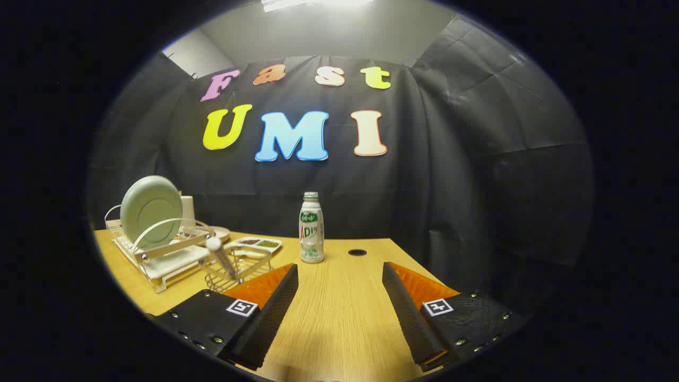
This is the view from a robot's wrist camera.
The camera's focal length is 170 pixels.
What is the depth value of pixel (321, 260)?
roughly 42.5 cm
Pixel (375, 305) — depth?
roughly 23.0 cm
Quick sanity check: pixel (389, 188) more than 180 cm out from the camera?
no
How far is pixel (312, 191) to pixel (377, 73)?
roughly 97.6 cm
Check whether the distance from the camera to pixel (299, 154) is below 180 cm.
yes
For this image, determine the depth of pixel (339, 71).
roughly 82.5 cm
